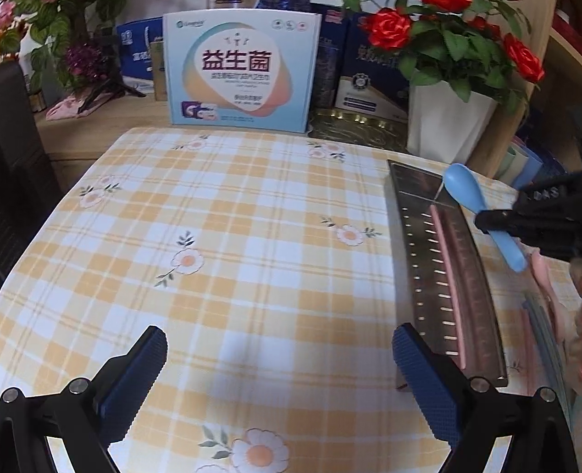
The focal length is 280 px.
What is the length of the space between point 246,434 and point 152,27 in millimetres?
816

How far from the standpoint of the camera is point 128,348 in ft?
0.599

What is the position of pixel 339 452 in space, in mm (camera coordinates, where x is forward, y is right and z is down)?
(151, 36, 149)

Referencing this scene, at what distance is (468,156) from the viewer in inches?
17.59

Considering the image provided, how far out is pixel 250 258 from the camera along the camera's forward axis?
0.263m

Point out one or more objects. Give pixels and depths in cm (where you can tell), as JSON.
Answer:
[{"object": "tray", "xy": [418, 262]}, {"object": "yellow checked tablecloth", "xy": [211, 216], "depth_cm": 29.5}, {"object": "light-blue box", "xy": [241, 72], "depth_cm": 43.4}, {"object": "pink utensil", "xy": [455, 295], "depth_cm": 25.4}]

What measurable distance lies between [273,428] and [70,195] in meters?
0.371

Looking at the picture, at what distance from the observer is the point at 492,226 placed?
20.2cm

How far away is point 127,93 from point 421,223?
0.811 meters

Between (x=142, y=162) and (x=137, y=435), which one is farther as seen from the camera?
(x=142, y=162)

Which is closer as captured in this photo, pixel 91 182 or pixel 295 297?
pixel 295 297

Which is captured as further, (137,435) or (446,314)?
(446,314)

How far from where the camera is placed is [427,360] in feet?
0.263

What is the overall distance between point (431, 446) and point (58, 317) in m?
0.336

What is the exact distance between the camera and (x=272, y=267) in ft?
0.850

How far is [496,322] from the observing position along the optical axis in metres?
0.192

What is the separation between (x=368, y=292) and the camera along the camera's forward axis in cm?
25.2

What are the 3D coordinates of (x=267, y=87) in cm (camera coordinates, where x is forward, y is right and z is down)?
(45.8, -4.0, -26.8)
